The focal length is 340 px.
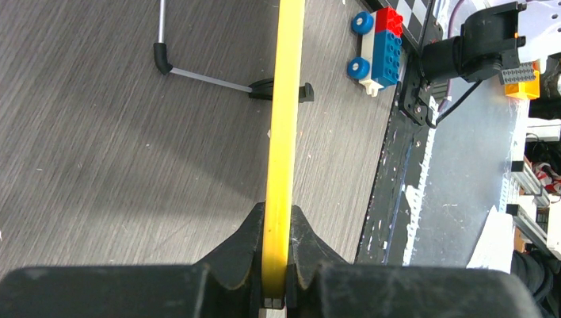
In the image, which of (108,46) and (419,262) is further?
(419,262)

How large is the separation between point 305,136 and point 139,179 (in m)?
0.20

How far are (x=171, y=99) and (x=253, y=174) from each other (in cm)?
11.0

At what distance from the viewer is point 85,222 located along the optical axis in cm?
25.4

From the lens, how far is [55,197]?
0.24 m

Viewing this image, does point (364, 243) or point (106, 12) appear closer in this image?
point (106, 12)

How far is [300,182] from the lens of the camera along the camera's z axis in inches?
15.55

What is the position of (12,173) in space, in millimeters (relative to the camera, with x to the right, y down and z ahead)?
(-181, 10, 228)

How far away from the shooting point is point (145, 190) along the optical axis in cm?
28.4

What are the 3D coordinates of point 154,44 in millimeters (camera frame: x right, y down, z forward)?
(-107, -96, 290)

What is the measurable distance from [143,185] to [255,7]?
0.22 meters

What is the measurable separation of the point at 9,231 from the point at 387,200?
441 mm

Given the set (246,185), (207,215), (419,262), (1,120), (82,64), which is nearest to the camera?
(1,120)

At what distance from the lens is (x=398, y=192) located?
0.52 meters

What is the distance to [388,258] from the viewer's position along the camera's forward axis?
1.634 ft

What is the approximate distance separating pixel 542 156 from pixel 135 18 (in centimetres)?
405.0

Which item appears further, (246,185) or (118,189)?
(246,185)

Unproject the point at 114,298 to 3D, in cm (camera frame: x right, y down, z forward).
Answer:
(-1.6, 1.4, 3.2)

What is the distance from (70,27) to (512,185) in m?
0.96

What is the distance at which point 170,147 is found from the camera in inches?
11.78

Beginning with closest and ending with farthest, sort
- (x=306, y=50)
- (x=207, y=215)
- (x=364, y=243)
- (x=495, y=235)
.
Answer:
(x=207, y=215) < (x=306, y=50) < (x=364, y=243) < (x=495, y=235)

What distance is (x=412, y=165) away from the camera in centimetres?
55.0

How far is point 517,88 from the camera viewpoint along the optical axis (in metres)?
0.82
